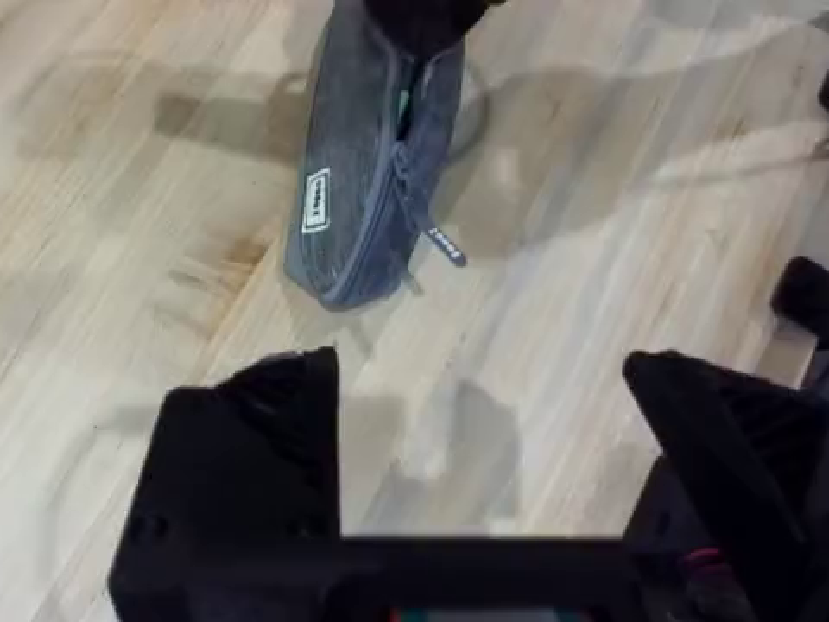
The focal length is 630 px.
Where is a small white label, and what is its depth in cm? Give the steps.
Location: (318, 196)
Edges: (315, 173), (315, 232)
Apparent span = 232 - 173 = 59 px
Actual span: about 3.4 cm
Distance from the camera = focal length * actual span / apparent span = 630 * 3.4 / 59 = 36.3 cm
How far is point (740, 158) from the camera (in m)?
0.460
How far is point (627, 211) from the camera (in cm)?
44.2
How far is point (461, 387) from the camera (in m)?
0.405
